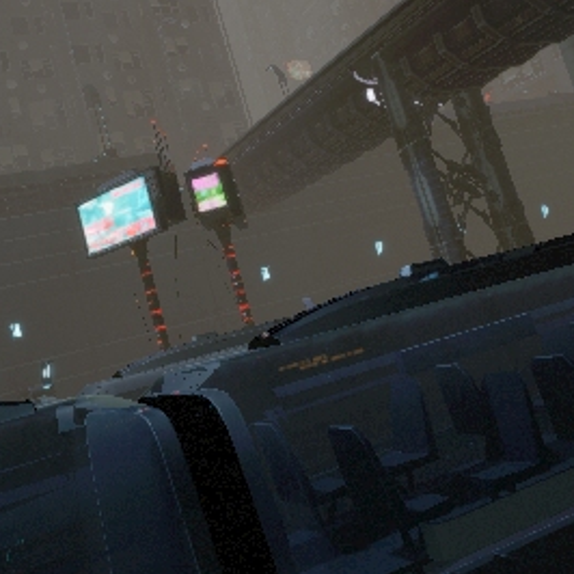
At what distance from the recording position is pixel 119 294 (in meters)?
28.9

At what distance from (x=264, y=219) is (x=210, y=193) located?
15719 mm

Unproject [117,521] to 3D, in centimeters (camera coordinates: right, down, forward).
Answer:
(-136, 183, 546)

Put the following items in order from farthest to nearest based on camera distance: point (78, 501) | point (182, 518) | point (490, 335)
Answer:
1. point (78, 501)
2. point (490, 335)
3. point (182, 518)

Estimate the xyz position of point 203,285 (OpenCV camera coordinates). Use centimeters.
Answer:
(-387, -11, 3096)

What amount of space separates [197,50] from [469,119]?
2662cm

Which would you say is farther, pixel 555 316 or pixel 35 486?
pixel 35 486

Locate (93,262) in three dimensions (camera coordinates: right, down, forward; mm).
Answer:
(-8257, -1068, 28373)

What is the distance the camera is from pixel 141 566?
5.10 m

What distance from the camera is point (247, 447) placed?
4.42 metres

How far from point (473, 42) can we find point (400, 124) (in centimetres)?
348

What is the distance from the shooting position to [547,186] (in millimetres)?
42213

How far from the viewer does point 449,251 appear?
20.6 metres

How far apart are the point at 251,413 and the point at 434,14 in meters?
11.7

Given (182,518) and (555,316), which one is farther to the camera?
(555,316)

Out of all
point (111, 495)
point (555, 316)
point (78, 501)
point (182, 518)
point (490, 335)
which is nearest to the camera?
point (182, 518)

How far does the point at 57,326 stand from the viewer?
27.4 m

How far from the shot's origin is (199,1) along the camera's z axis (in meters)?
46.5

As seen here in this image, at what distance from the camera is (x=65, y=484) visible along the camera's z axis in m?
11.7

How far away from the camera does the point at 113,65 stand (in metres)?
40.9

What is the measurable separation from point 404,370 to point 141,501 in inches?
146

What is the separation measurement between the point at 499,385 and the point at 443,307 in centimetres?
943

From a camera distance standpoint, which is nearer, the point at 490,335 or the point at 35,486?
the point at 490,335
